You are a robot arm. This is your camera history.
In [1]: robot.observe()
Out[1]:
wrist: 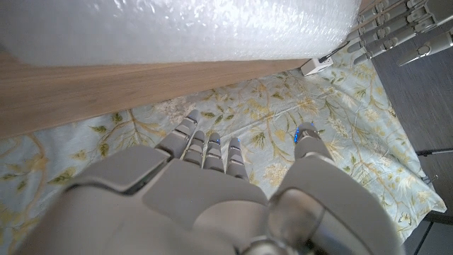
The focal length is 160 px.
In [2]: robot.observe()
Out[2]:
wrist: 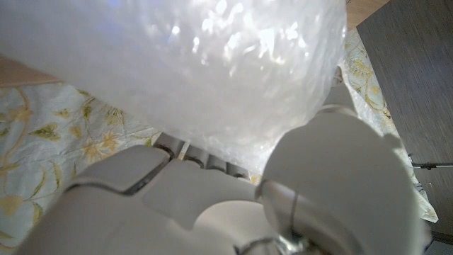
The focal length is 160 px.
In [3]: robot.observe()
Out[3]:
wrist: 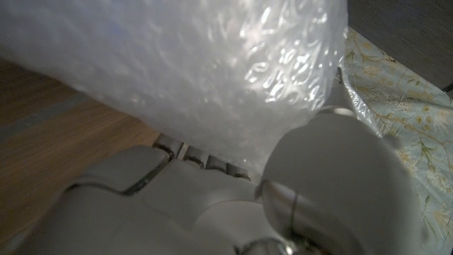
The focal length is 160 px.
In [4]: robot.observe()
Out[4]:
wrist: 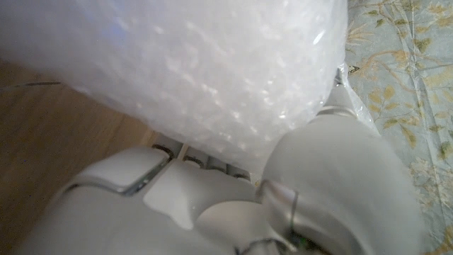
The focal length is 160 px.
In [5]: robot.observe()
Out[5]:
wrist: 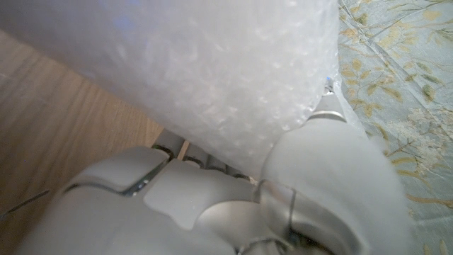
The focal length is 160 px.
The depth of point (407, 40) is 44 cm.
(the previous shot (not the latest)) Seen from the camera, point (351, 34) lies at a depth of 53 cm.
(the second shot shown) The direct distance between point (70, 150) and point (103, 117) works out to 11 cm.
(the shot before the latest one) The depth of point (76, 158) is 16 cm.
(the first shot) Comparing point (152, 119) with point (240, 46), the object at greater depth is point (152, 119).
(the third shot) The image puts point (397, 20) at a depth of 134 cm.
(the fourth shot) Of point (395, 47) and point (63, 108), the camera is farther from point (395, 47).
